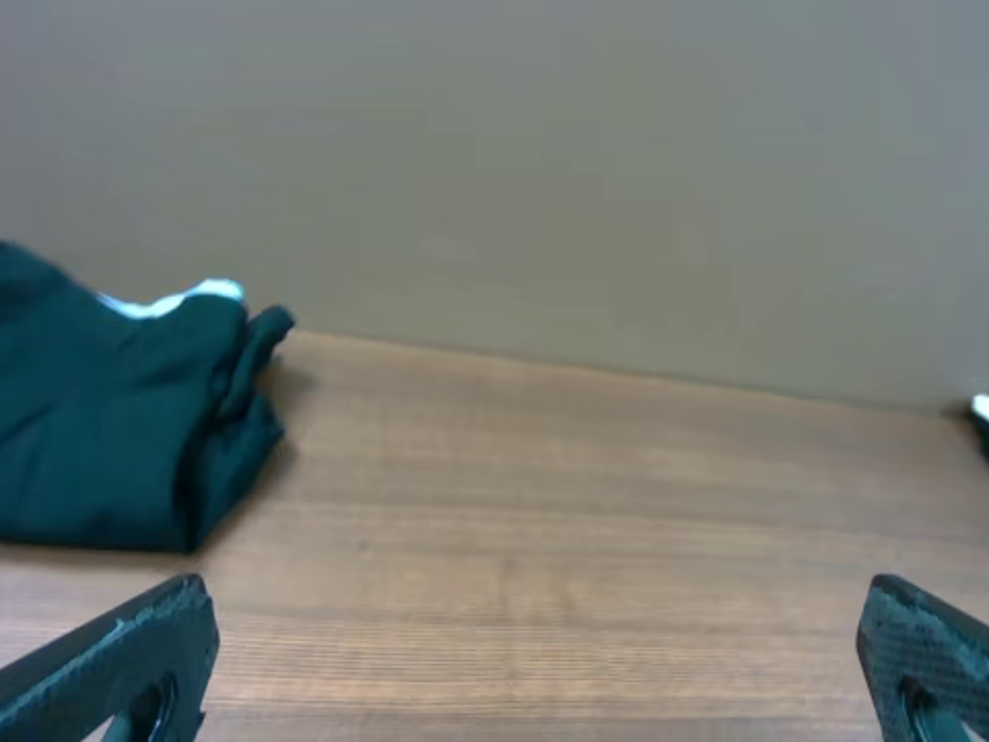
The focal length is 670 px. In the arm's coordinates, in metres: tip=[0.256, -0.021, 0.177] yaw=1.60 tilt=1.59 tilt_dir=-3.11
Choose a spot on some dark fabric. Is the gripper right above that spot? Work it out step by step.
Dark fabric: pixel (81, 431)
Spot straight below the gripper: below the picture
Error right in the picture ~ -0.211 m
Error up in the picture ~ 0.224 m
Picture right, in the arm's axes = (cos(yaw), sin(yaw)) = (cos(1.60), sin(1.60)) = (-0.029, 1.000)
Picture up, in the arm's axes = (-sin(yaw), cos(yaw)) = (-1.000, -0.029)
Move = error right * picture right + error up * picture up = -0.211 * (-0.029, 1.000) + 0.224 * (-1.000, -0.029) = (-0.218, -0.217) m
Target = tip + move = (0.256, -0.021) + (-0.218, -0.217) = (0.038, -0.238) m
Length of the move = sqrt((-0.218)**2 + (-0.217)**2) = 0.308 m
Lined up (within 0.02 m)? 0.308 >= 0.02, so no
